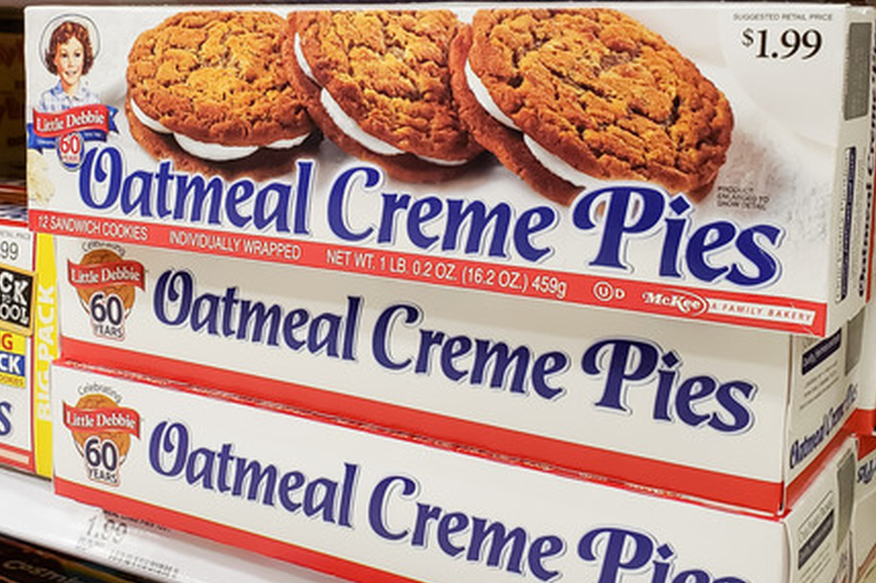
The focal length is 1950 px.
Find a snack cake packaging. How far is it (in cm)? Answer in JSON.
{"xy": [479, 144], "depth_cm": 71.1}
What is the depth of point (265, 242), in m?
0.775
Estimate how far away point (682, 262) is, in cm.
67.4
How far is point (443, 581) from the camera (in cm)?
76.5
